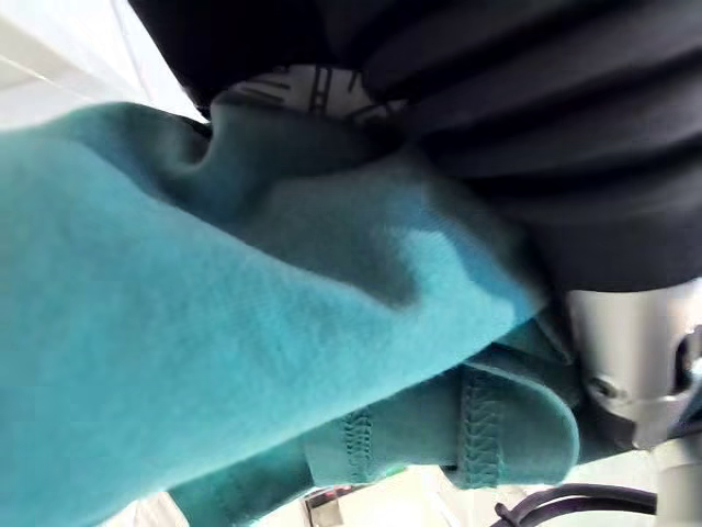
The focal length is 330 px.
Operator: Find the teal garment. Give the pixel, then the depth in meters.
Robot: (166, 331), 0.054 m
